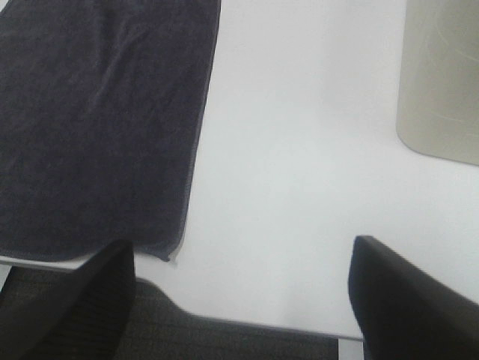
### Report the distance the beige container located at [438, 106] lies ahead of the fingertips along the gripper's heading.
About 21.4 centimetres.

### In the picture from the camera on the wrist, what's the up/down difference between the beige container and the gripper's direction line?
0.5 centimetres up.

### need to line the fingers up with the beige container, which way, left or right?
Right.

